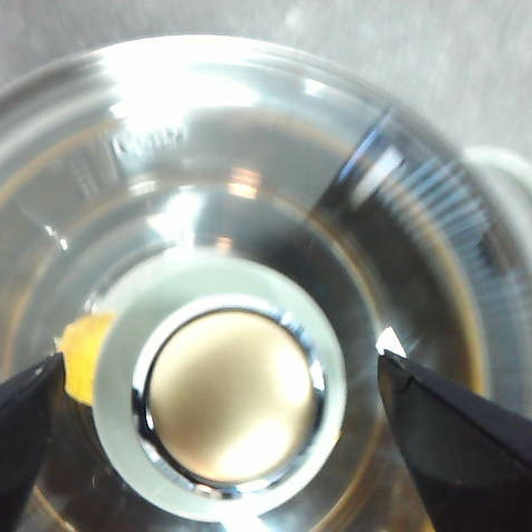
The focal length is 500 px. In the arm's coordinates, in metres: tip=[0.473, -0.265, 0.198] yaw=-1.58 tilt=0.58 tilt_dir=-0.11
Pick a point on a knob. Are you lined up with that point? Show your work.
Knob: pixel (221, 412)
Spot straight below the gripper: (222, 368)
Offset right in the image ≈ -0.001 m
Offset up in the image ≈ -0.011 m
Image right, in the arm's axes = (cos(yaw), sin(yaw)) = (cos(-1.58), sin(-1.58)) = (-0.009, -1.000)
Image up, in the arm's axes = (-sin(yaw), cos(yaw)) = (1.000, -0.009)
Move = offset right · image right + offset up · image up = -0.001 · (-0.009, -1.000) + (-0.011) · (1.000, -0.009) = (-0.011, 0.001) m
New position = tip + move = (0.473, -0.265) + (-0.011, 0.001) = (0.462, -0.264) m
Distance to move = √((-0.011)² + 0.001²) = 0.011 m
Lined up (within 0.02 m)? 0.011 < 0.02, so yes
